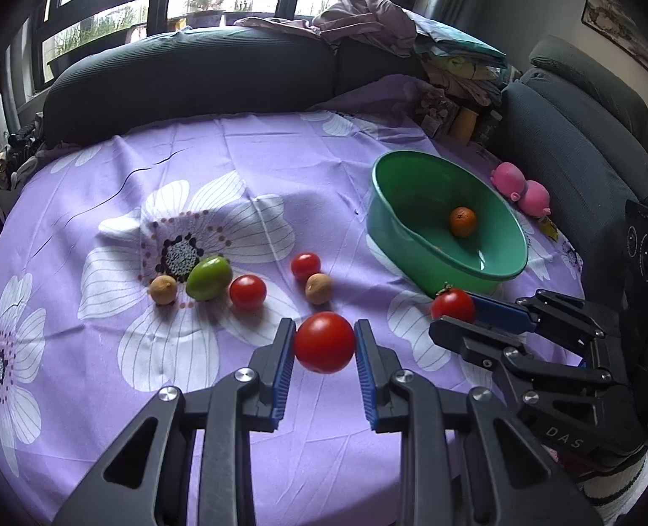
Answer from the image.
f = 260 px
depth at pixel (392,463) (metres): 0.132
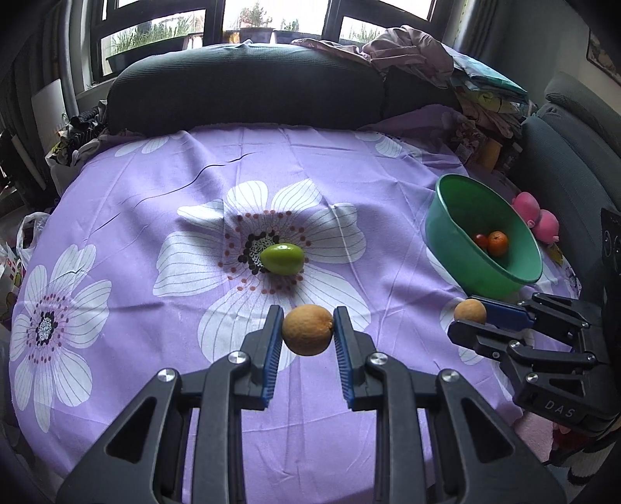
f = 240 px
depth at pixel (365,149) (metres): 0.460
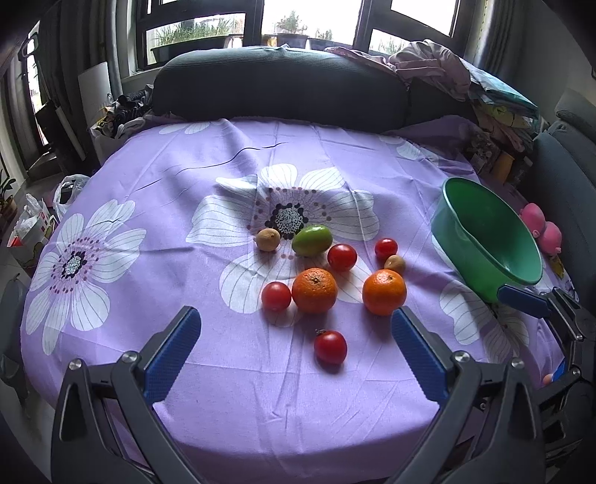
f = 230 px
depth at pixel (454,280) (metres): 0.207
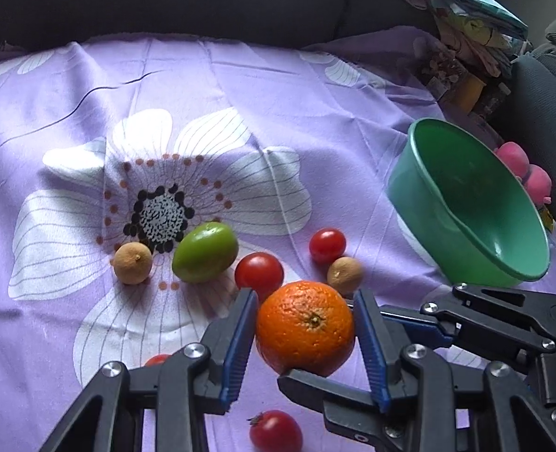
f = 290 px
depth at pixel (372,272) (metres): 0.207
